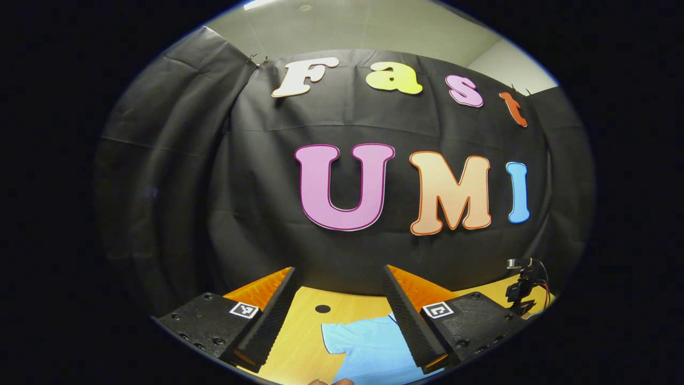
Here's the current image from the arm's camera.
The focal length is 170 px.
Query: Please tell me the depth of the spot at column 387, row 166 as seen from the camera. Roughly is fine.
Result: It's roughly 49 centimeters from the lens.
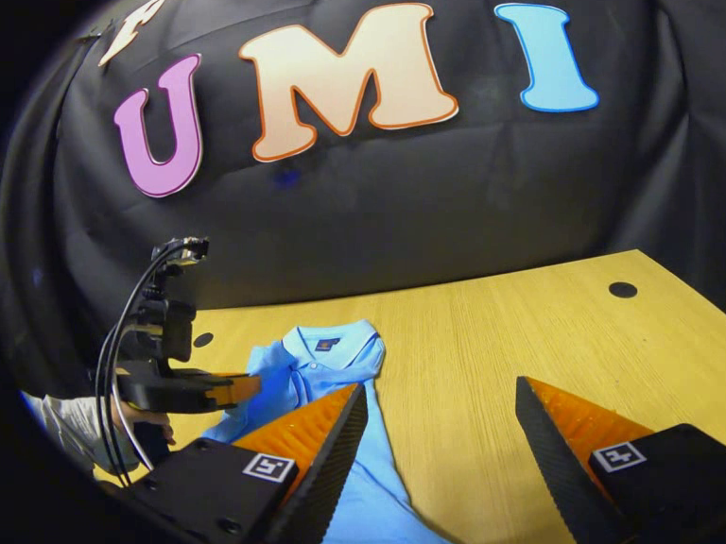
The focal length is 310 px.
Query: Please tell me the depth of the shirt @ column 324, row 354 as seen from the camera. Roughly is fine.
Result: It's roughly 47 centimeters from the lens.
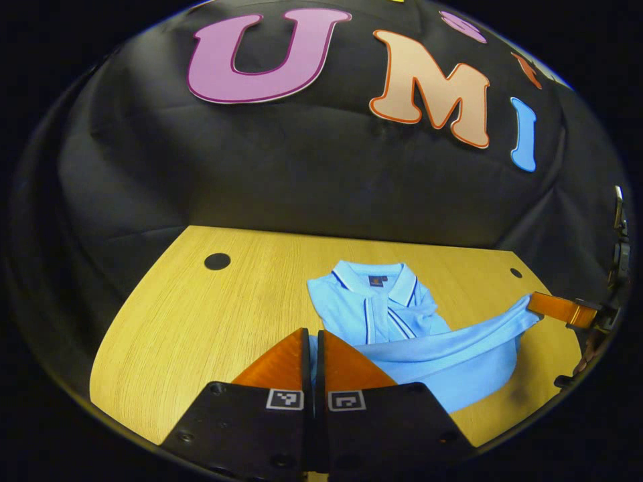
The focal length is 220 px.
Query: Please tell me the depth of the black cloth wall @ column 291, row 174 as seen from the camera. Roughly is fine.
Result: It's roughly 39 centimeters from the lens.
